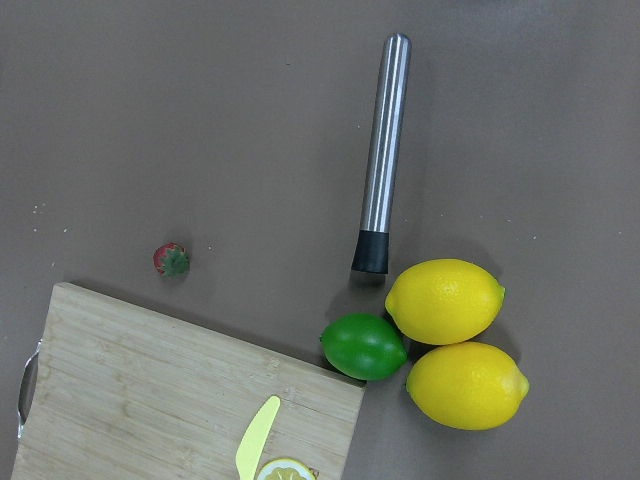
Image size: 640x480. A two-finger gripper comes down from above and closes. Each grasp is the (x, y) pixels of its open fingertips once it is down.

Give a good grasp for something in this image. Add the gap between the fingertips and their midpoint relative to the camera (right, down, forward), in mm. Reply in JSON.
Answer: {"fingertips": [[175, 233], [178, 285]], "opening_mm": 51, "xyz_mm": [-141, 20, 450]}

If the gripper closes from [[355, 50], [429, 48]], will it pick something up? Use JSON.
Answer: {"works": false, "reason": "off_balance"}

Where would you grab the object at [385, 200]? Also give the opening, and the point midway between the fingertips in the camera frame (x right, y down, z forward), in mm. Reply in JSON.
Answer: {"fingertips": [[358, 154], [411, 157]], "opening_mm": 47, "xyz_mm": [56, -73, 408]}

